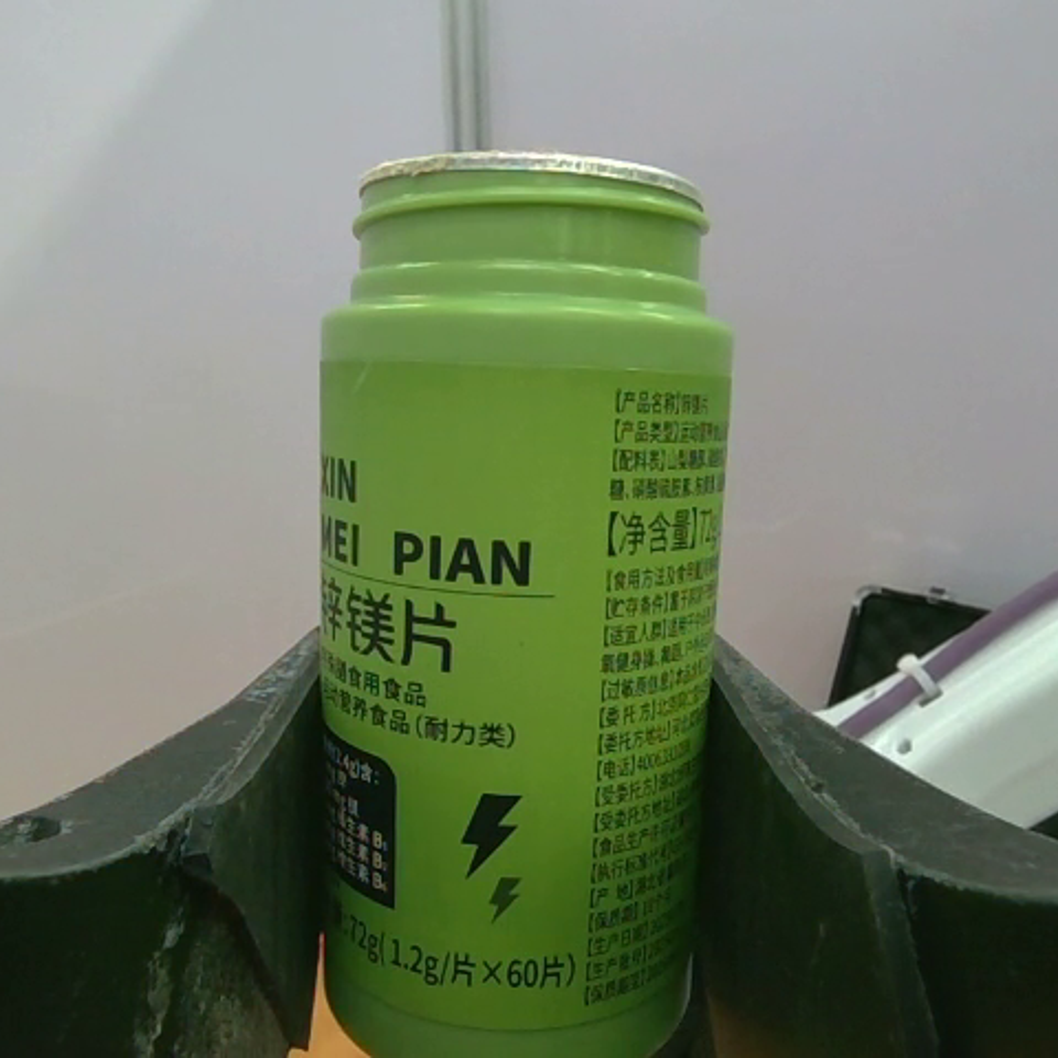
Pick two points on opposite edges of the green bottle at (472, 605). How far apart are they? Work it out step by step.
Physical size ≈ 4.4 cm
Edge pixels: (322, 605), (715, 605)
Size in the image = 715 - 322 = 393 px
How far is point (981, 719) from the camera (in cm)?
29.9
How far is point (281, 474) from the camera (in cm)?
81.4
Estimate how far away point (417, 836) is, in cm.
10.2
